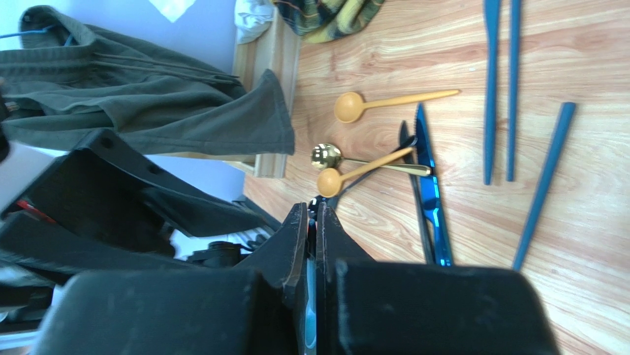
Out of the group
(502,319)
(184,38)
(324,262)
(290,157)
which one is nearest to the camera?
(502,319)

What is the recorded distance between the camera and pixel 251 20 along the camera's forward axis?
660 millimetres

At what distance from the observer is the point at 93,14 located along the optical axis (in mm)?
624

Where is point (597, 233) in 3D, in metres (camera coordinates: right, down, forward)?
(0.183, 0.037, 0.201)

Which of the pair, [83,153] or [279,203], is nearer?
[83,153]

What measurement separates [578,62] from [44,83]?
1.932 ft

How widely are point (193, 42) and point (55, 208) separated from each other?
0.643 m

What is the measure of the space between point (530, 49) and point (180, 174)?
717 millimetres

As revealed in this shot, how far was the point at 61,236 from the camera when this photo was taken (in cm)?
16.0

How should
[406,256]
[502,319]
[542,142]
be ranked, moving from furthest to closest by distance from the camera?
[406,256]
[542,142]
[502,319]

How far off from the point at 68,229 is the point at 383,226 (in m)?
0.292

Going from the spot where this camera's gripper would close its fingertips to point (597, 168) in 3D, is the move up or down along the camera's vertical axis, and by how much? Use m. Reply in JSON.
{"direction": "up", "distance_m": 0.022}

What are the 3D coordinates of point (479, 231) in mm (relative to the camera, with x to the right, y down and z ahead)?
(143, 47, 267)

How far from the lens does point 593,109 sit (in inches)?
8.14

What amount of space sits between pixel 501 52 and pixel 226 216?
255 mm

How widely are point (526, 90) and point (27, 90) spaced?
55.4 centimetres

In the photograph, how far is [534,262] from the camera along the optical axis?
23.0 cm

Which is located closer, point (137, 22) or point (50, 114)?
point (50, 114)

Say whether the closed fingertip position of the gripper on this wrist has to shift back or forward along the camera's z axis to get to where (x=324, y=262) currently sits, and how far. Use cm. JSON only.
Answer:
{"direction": "back", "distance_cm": 6.6}

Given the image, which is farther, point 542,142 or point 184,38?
point 184,38

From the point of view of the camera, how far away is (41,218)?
164mm

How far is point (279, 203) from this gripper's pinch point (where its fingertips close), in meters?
0.464

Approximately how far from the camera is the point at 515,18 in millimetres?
249

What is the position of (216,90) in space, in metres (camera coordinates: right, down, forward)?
(-0.168, -0.151, 0.561)

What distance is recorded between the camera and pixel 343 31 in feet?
1.403

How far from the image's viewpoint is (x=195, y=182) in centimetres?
78.4

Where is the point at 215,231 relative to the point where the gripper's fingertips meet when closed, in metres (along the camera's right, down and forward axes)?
(-0.067, 0.022, 0.075)
